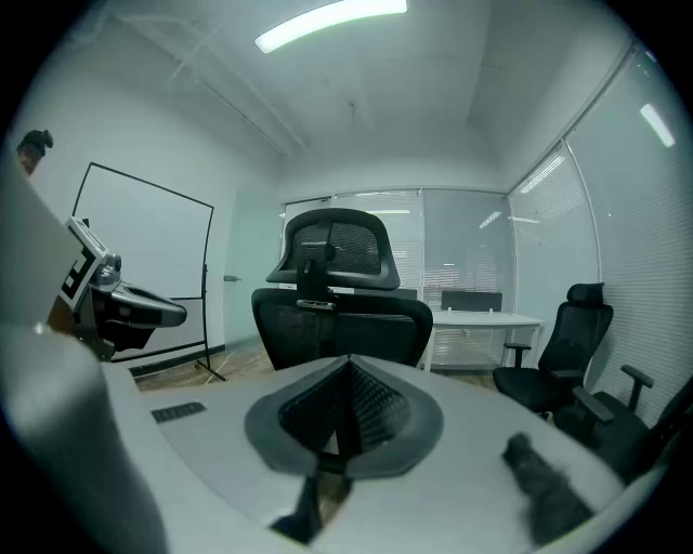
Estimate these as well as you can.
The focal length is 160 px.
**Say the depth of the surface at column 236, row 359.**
It's about 185 centimetres away.

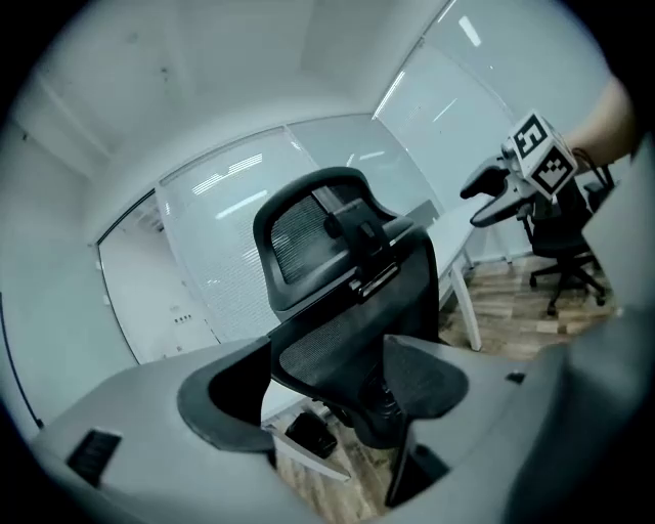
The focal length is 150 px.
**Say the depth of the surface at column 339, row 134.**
It's about 141 centimetres away.

